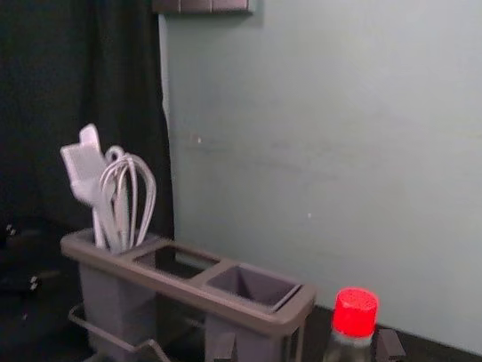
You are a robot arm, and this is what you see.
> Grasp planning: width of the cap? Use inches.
1.1 inches
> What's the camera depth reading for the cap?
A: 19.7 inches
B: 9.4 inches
B
